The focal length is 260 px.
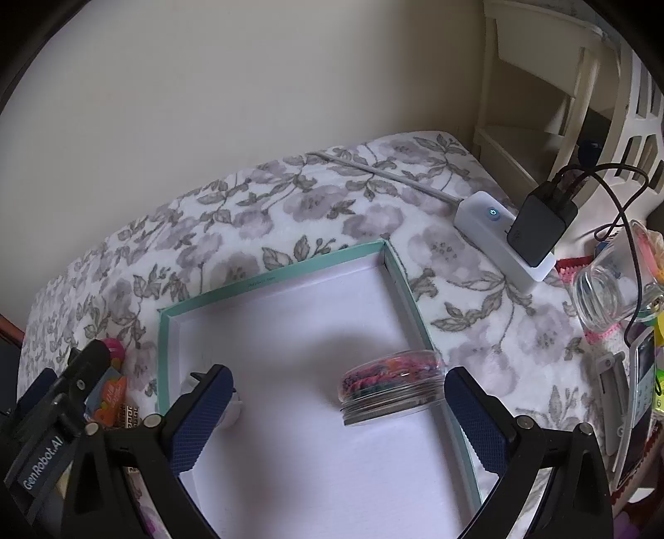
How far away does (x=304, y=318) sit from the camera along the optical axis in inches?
8.61

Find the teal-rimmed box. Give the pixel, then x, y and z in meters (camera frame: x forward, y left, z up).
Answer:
[274,280], at (0.221, 0.055, 0.011)

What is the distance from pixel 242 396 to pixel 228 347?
0.157ft

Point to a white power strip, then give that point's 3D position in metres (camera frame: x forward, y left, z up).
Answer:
[498,245], at (0.203, -0.152, 0.044)

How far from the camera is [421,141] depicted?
0.332m

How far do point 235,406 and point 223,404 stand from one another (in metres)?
0.099

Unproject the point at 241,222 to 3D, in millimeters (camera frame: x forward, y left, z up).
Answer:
(294, 118, 87)

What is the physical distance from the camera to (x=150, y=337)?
0.235 m

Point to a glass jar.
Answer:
(610,294)

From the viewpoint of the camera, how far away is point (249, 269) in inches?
10.11

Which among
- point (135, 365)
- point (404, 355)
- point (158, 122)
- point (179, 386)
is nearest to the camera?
point (404, 355)

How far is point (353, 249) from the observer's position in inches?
8.43

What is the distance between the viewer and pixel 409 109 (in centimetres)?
32.8

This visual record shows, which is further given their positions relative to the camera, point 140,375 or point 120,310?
point 120,310

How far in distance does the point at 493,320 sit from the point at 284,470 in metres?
0.214

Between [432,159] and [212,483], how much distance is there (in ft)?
1.500

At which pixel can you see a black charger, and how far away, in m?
(540, 232), 0.152 m

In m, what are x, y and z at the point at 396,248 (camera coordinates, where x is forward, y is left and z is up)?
(0.243, -0.059, 0.043)

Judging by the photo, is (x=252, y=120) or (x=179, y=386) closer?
(x=179, y=386)

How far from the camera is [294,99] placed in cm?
29.3

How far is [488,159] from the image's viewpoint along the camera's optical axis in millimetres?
355
